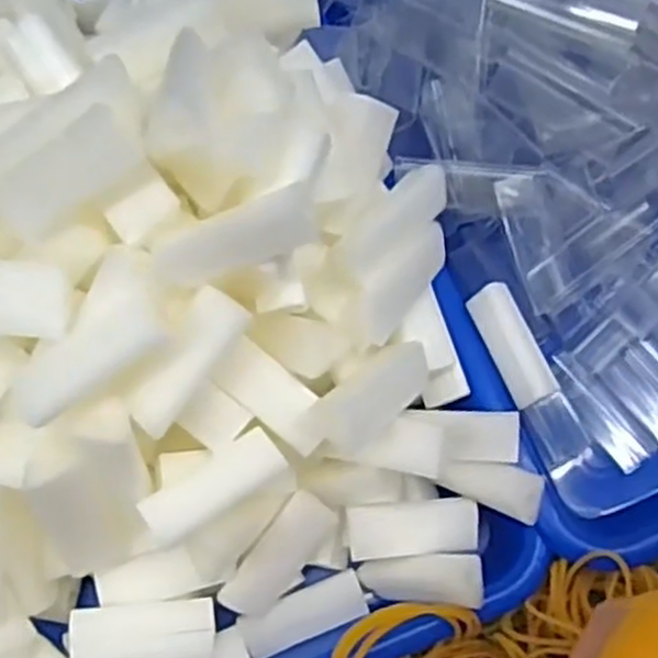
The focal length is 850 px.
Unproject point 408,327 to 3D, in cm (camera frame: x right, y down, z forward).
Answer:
(2.8, 0.1, 29.6)

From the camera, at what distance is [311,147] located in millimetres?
252

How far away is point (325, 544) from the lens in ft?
0.991

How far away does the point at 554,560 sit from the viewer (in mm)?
294

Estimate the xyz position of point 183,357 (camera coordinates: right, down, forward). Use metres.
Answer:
(-0.042, 0.010, 0.256)

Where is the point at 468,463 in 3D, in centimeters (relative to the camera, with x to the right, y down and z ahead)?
(4.9, 4.7, 28.9)

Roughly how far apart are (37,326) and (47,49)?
3.90 inches

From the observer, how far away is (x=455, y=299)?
31.9cm

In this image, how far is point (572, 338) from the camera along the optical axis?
1.106 ft

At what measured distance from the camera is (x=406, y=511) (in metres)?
0.296

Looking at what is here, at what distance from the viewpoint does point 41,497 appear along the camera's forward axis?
245 millimetres

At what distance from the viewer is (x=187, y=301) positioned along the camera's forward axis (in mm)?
257

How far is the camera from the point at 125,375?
0.834 feet
